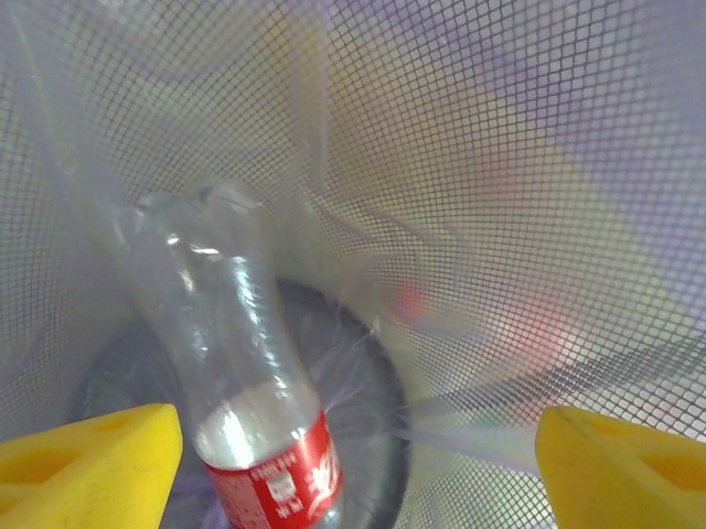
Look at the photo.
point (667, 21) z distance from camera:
102 mm.
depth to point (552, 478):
87 mm.
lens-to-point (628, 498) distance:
64 mm.
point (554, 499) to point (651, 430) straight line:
24 mm.
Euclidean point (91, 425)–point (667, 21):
152 mm.
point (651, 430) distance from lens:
77 mm.
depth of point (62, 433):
75 mm.
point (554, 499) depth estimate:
87 mm.
